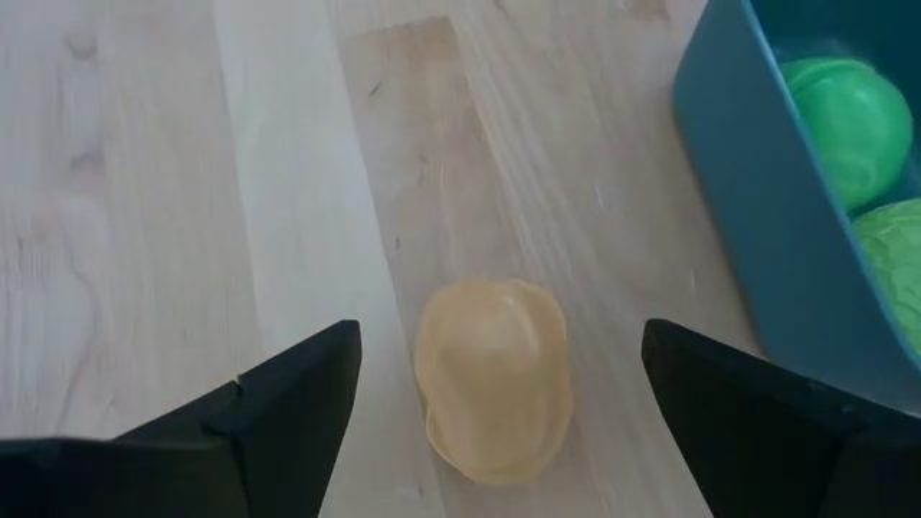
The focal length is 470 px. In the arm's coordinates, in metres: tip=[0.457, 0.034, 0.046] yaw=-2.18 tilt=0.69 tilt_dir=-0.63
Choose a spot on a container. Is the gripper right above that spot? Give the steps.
Container: at (829, 333)
Where the gripper would land: (502, 353)
Error right in the image ≈ 0.087 m
Error up in the image ≈ 0.005 m
Image right, in the arm's axes = (cos(yaw), sin(yaw)) = (cos(-2.18), sin(-2.18)) = (-0.572, -0.820)
Image up, in the arm's axes = (-sin(yaw), cos(yaw)) = (0.820, -0.572)
Move = error right × image right + error up × image up = 0.087 × (-0.572, -0.820) + 0.005 × (0.820, -0.572) = (-0.046, -0.074) m
Target = tip + move = (0.457, 0.034) + (-0.046, -0.074) = (0.411, -0.040) m
Distance to move = √((-0.046)² + (-0.074)²) = 0.087 m
Lined up (within 0.02 m)? 0.087 ≥ 0.02, so no
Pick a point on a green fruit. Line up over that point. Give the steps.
Green fruit: at (855, 112)
Where the gripper would land: (502, 353)
Error right in the image ≈ 0.102 m
Error up in the image ≈ 0.066 m
Image right, in the arm's axes = (cos(yaw), sin(yaw)) = (cos(-2.18), sin(-2.18)) = (-0.572, -0.820)
Image up, in the arm's axes = (-sin(yaw), cos(yaw)) = (0.820, -0.572)
Move = error right × image right + error up × image up = 0.102 × (-0.572, -0.820) + 0.066 × (0.820, -0.572) = (-0.004, -0.121) m
Target = tip + move = (0.457, 0.034) + (-0.004, -0.121) = (0.453, -0.087) m
Distance to move = √((-0.004)² + (-0.121)²) = 0.121 m
Lined up before the move (within 0.02 m)? 0.121 ≥ 0.02, so no
